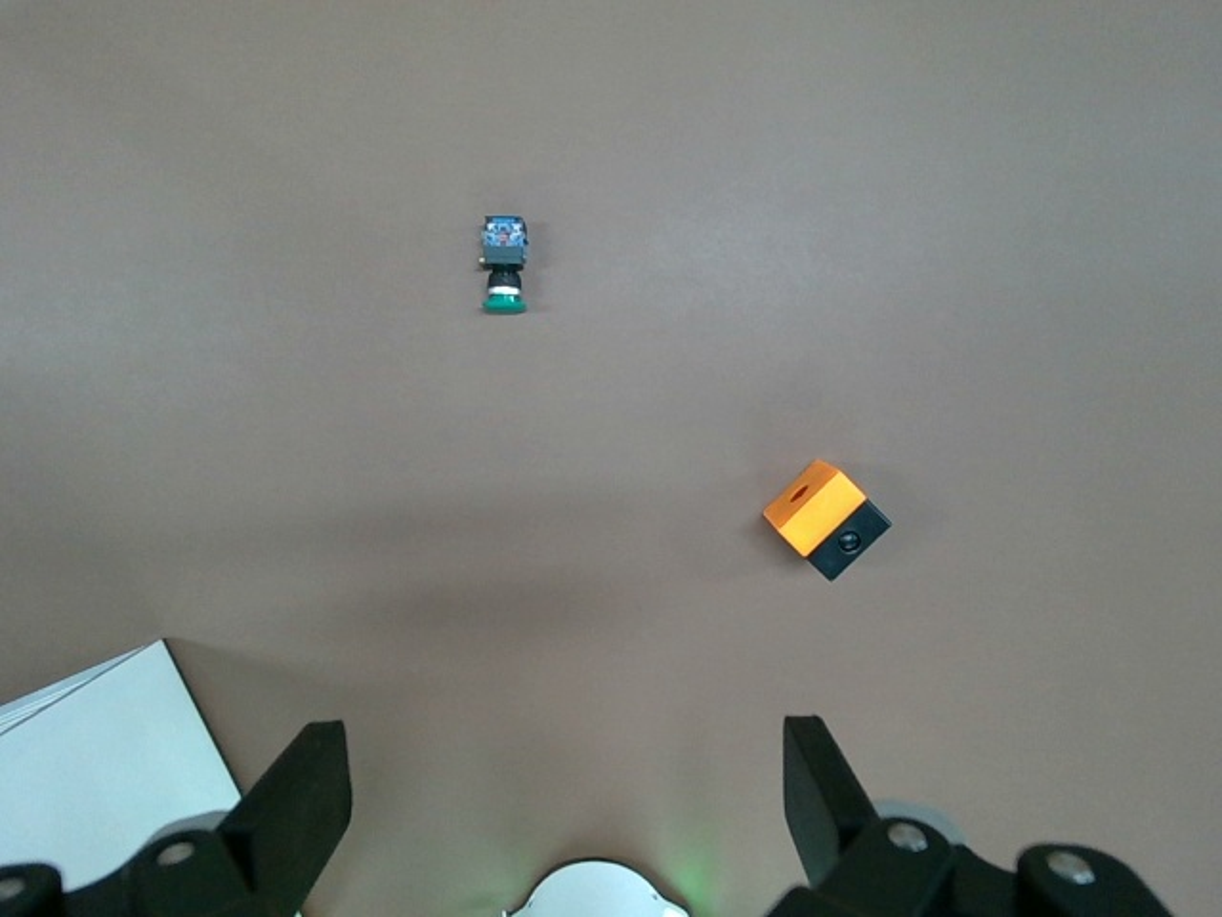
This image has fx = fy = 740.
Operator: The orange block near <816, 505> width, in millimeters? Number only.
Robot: 72
